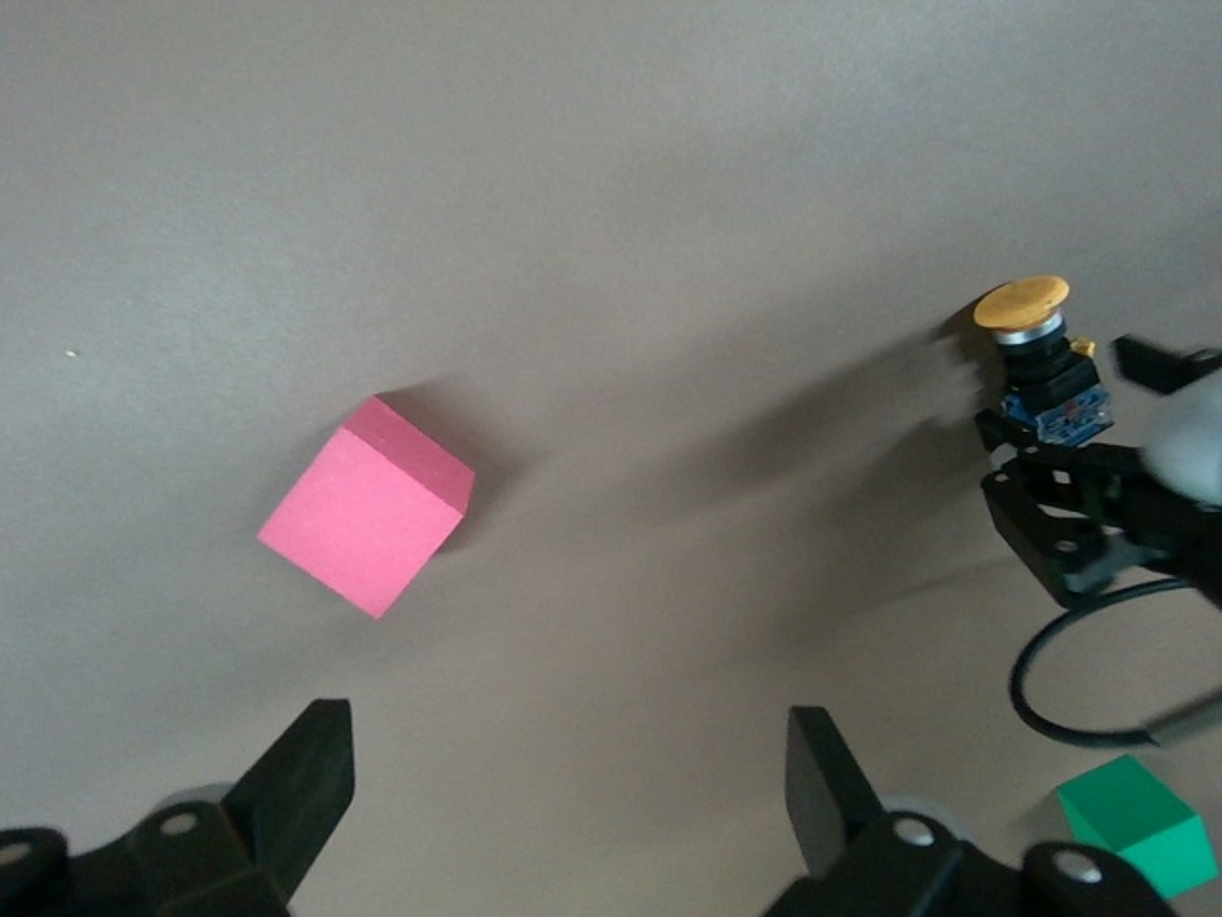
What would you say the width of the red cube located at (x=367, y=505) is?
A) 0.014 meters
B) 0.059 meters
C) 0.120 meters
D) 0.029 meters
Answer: B)
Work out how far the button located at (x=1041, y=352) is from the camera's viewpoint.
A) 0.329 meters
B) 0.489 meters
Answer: A)
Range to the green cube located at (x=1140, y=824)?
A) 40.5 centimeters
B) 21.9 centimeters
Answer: A)
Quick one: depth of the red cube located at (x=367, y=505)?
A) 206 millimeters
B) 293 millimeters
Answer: B)
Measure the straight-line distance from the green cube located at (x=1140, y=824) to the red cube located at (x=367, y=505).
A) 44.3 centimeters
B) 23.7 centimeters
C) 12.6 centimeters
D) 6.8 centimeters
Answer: A)
